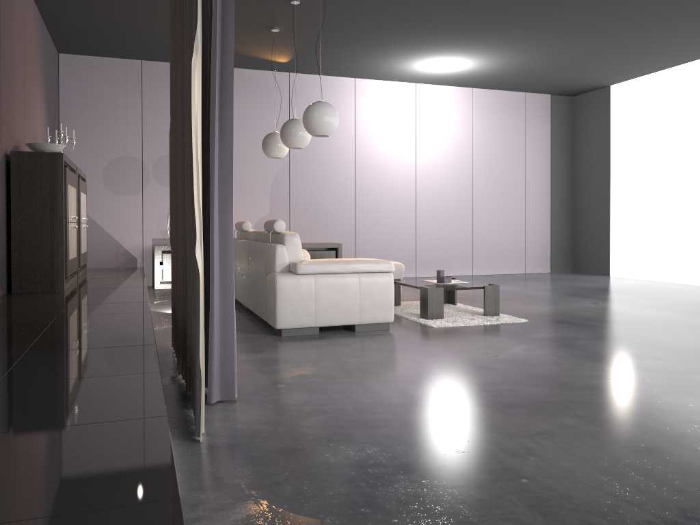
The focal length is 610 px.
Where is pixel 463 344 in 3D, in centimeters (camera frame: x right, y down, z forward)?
(76, 76, 409)

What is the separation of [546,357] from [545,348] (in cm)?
26

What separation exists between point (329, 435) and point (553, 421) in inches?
36.6

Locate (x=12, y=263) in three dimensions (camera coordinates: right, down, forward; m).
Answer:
(-2.54, 0.23, 4.56)

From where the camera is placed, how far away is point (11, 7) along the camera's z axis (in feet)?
15.8

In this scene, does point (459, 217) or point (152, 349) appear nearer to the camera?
point (152, 349)

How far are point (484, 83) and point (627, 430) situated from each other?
25.2 feet

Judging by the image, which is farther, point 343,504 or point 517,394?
point 517,394

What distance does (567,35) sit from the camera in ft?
23.0

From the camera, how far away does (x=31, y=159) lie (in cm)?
460

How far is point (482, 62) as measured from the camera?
321 inches

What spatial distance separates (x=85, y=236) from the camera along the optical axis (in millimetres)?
6392

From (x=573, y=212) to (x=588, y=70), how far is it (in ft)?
8.77

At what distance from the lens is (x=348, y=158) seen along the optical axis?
8.99 meters

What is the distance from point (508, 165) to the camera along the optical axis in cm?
991

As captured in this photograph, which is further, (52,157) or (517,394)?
(52,157)

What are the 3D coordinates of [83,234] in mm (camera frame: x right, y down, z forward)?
(-2739, 23, 6229)

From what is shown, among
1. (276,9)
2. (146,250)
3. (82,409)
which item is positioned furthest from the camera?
(146,250)

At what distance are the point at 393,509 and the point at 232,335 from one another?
4.13 feet

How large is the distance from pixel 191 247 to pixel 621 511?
1.79 metres

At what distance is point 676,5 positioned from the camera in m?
6.04

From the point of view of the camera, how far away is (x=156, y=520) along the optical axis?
1041 millimetres

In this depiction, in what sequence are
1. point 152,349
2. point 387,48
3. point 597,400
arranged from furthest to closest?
point 387,48 → point 597,400 → point 152,349
